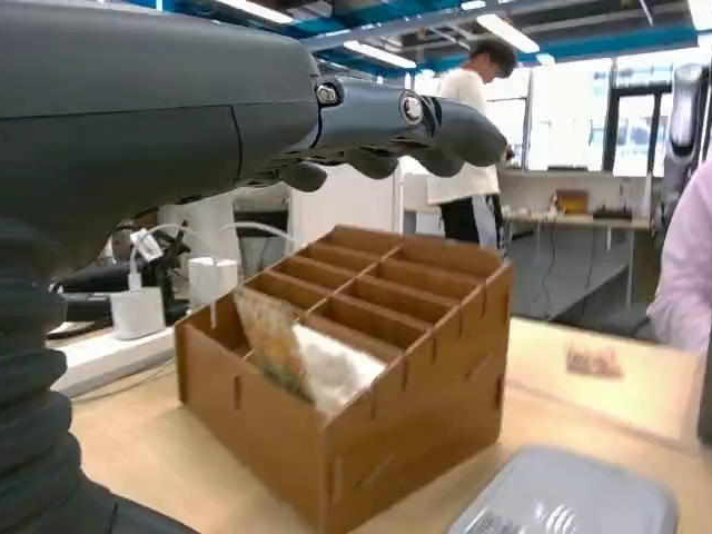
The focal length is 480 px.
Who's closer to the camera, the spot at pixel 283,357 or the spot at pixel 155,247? The spot at pixel 283,357 is closer to the camera.
